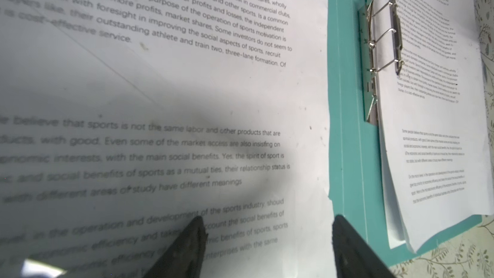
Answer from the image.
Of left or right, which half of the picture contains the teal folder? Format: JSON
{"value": "right"}

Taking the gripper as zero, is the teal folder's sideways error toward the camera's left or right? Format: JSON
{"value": "right"}

